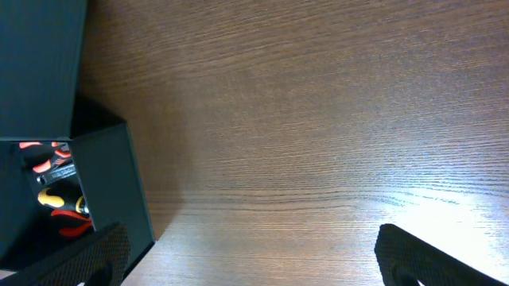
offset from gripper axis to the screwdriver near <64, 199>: left: 256 millimeters, down: 145 millimeters
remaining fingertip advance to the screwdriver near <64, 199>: 210 millimeters
